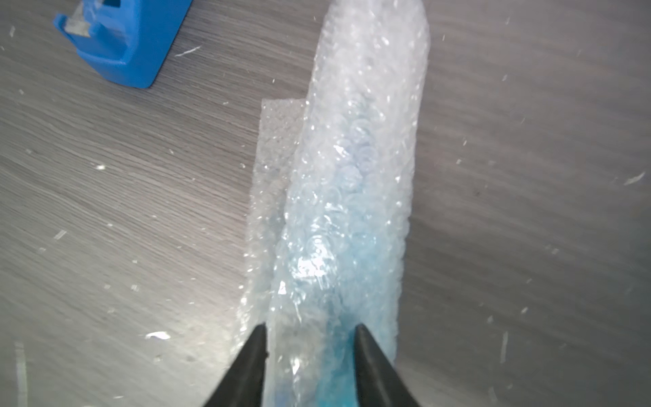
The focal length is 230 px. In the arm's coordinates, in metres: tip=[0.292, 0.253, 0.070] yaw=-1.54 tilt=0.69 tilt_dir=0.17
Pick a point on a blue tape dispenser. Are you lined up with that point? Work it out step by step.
Blue tape dispenser: at (130, 46)
Going straight down, the gripper lands at: (317, 334)
Offset right in the picture ~ -0.143 m
Offset up in the picture ~ 0.170 m
Picture right, in the arm's axes = (cos(yaw), sin(yaw)) = (cos(-1.54), sin(-1.54)) = (0.031, -1.000)
Picture up, in the arm's axes = (-sin(yaw), cos(yaw)) = (1.000, 0.031)
Move = offset right * picture right + offset up * picture up = -0.143 * (0.031, -1.000) + 0.170 * (1.000, 0.031) = (0.166, 0.148) m
Target = tip + move = (0.292, 0.253) + (0.166, 0.148) = (0.458, 0.401) m
Distance to move = sqrt(0.166**2 + 0.148**2) = 0.222 m
Lined up (within 0.02 m)? 0.222 >= 0.02, so no
